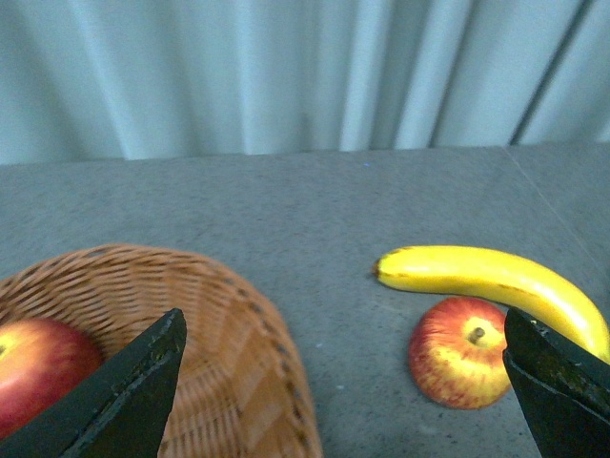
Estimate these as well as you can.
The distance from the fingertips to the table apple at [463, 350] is 0.17 m.
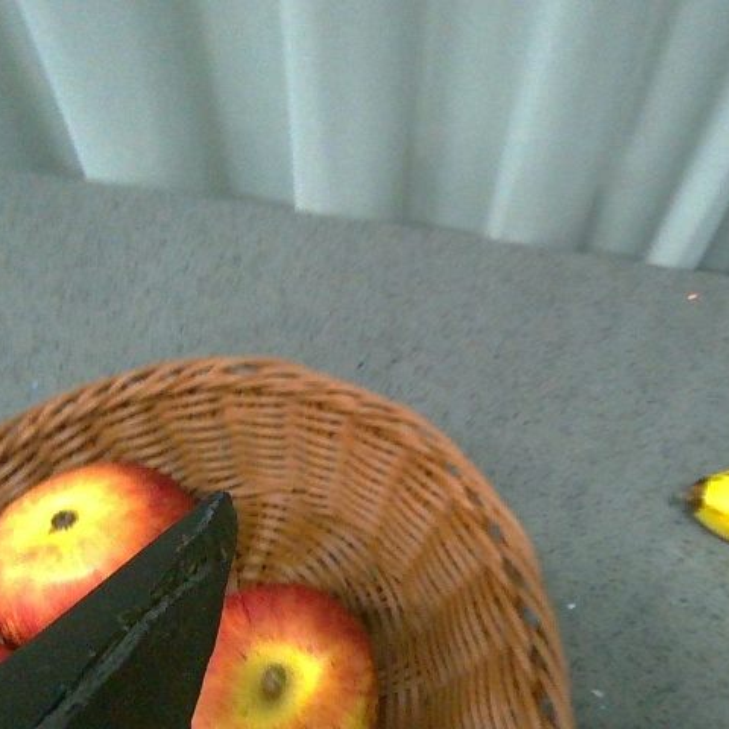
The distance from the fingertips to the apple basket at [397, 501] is 0.15 m.
